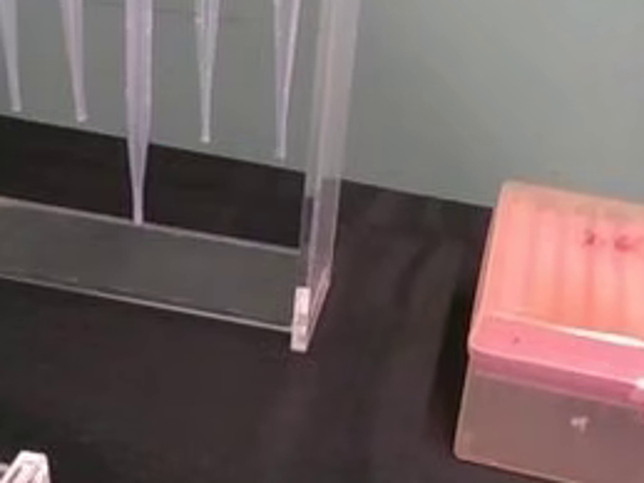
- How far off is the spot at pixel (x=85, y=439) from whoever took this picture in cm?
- 28.7 cm
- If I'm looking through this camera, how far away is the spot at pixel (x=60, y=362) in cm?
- 31.3 cm
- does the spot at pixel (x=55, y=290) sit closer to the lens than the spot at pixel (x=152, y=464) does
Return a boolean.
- False
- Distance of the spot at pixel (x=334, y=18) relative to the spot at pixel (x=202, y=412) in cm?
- 12.6 cm
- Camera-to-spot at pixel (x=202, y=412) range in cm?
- 30.1 cm
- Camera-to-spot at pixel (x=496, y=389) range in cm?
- 27.6 cm
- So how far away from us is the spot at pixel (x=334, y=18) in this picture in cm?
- 29.4 cm
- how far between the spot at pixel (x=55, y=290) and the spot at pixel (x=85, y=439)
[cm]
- 7.4 cm
